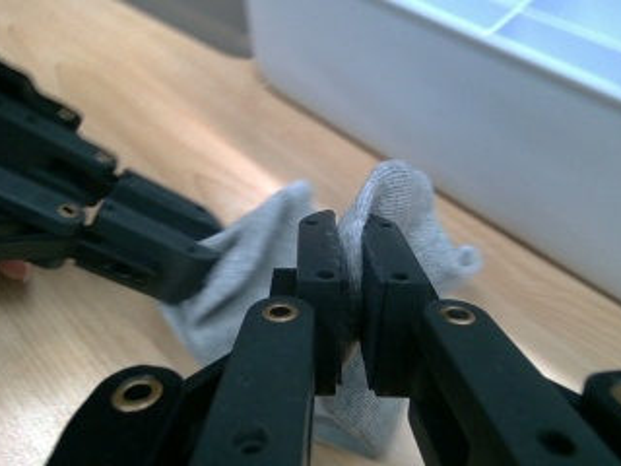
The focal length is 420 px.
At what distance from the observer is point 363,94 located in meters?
0.190

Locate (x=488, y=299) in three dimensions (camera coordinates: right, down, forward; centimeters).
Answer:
(7.1, 2.7, 16.8)

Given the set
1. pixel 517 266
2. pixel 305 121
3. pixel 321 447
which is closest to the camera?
pixel 321 447

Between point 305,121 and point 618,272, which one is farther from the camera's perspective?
point 305,121

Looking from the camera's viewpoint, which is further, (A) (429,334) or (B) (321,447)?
(B) (321,447)

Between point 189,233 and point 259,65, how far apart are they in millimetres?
127

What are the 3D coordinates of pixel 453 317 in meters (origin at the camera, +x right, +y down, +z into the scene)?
(0.024, 0.014, 0.071)

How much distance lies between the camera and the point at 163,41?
265 mm

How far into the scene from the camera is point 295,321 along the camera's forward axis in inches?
2.60

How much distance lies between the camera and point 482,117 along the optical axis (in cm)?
15.4

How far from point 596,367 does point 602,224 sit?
53 millimetres

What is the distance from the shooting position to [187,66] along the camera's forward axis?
0.251 meters

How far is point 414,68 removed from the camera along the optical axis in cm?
16.2

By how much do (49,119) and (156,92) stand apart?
0.330ft

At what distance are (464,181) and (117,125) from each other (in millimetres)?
175

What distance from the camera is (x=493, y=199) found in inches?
6.96

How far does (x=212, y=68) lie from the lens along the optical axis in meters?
0.251
